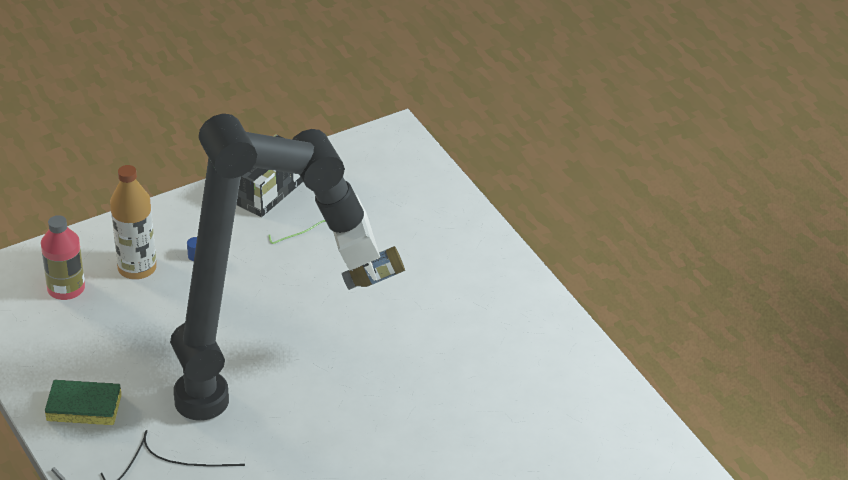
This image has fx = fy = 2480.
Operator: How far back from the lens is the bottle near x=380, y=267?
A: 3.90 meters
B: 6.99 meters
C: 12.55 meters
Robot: A
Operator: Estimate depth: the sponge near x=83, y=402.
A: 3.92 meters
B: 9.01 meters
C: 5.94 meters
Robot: A
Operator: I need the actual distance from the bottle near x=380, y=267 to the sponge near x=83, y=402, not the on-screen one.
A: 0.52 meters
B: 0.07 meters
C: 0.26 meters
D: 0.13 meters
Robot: A
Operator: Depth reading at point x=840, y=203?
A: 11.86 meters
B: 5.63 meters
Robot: B
